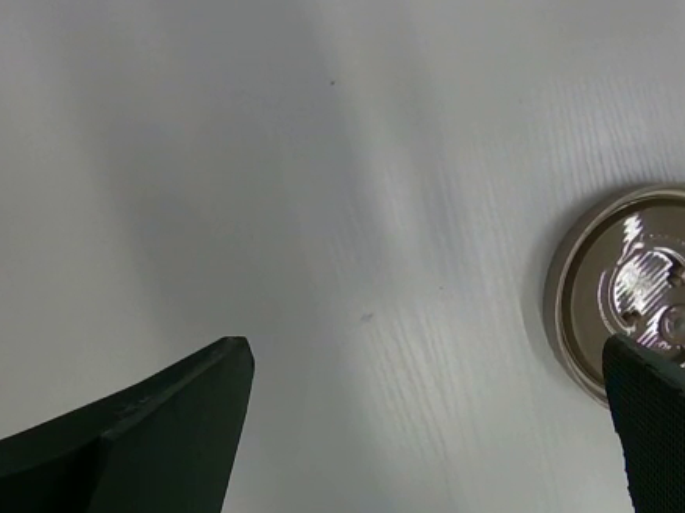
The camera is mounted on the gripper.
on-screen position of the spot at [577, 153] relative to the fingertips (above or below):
above
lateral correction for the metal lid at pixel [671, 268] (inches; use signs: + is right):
4.8
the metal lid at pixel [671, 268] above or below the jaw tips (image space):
above
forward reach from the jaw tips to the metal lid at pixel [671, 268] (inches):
4.5
